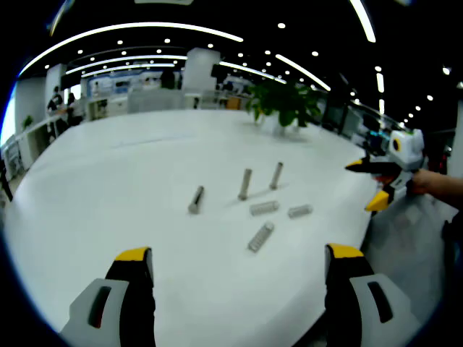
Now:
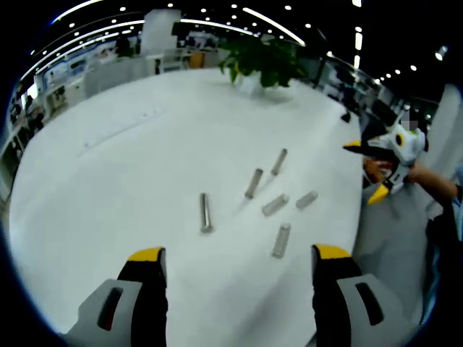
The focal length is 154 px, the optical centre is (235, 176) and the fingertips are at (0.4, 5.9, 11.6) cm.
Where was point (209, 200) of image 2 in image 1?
[204, 192]
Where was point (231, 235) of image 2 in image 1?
[215, 221]
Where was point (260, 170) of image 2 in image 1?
[248, 170]
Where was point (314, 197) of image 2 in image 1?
[308, 211]
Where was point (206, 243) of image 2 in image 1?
[190, 222]
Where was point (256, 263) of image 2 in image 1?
[232, 251]
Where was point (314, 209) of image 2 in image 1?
[306, 220]
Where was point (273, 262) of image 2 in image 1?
[248, 254]
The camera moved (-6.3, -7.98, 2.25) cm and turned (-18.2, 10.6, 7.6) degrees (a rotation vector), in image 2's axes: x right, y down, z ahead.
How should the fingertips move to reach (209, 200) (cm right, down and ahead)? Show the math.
Same point in image 1: (204, 192)
Lens distortion: small
Without the rotation = (204, 192) rotated by (18.2, -10.6, -7.6) degrees = (171, 148)
Disparity in y = 148 - 200 = -52 px
Pixels from centre = 148 - 176 = -28 px
Depth = (focal length * move down - pixels from centre * move ahead) / disparity = (154 * (-7.98) - (-28) * 2.25) / (-52) = (-1228.92 - (-63)) / (-52) = -1165.92 / (-52) = 22.4 cm
Right of the camera ≈ -4.0 cm
Down from the camera ≈ 3.5 cm
From the fingertips = (right, down, depth) - fingertips = (-4.0, 3.5, 22.4) - (0.4, 5.9, 11.6) = (-4.4, -2.4, 10.8) cm
Would the fingertips close on that exact spot? no
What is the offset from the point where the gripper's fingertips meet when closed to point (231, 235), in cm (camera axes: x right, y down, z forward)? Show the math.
Same point in image 1: (215, 221)
Lens distortion: small
Without the rotation = (215, 221) rotated by (18.2, -10.6, -7.6) degrees = (189, 176)
Disparity in y = 176 - 235 = -59 px
Pixels from centre = 176 - 176 = 0 px
Depth = (focal length * move down - pixels from centre * move ahead) / disparity = (154 * (-7.98) - 0 * 2.25) / (-59) = (-1228.92 - 0) / (-59) = -1228.92 / (-59) = 20.8 cm
Right of the camera ≈ -0.6 cm
Down from the camera ≈ 8.3 cm
From the fingertips = (right, down, depth) - fingertips = (-0.6, 8.3, 20.8) - (0.4, 5.9, 11.6) = (-1.0, 2.4, 9.2) cm
Would the fingertips close on that exact spot? no
